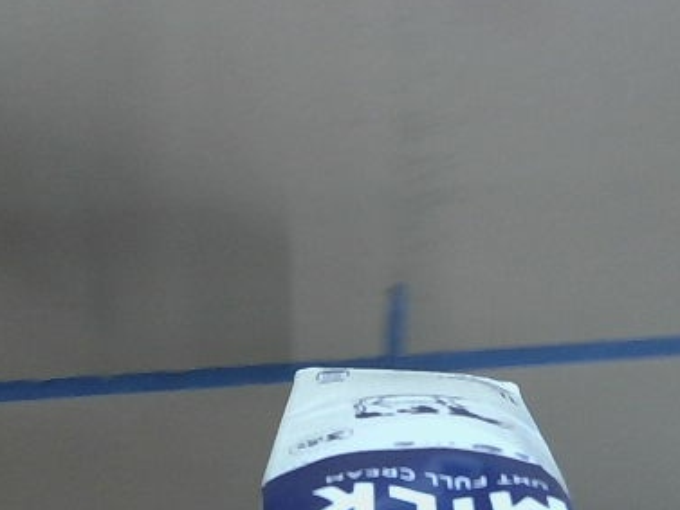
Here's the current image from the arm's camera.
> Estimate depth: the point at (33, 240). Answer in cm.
39.9 centimeters or so.
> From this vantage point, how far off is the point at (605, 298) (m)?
Estimated at 0.406 meters.
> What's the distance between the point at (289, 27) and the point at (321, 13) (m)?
Just about 0.017 meters.
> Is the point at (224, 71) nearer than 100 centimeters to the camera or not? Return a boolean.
True
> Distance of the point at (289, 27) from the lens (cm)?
Depth: 40.4 centimeters.
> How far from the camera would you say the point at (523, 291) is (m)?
0.405 meters.
